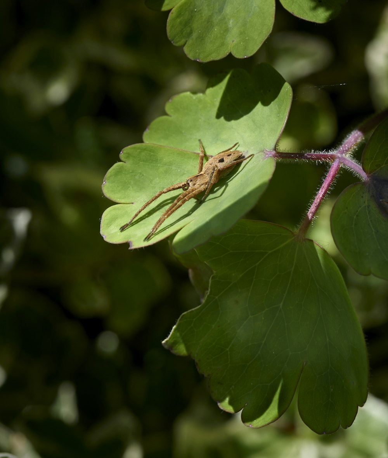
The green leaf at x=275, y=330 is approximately 3.9cm in width.
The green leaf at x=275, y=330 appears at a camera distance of 12.8cm.
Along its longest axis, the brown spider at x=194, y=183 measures 2.6cm.
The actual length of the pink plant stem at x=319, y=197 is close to 1.6cm.
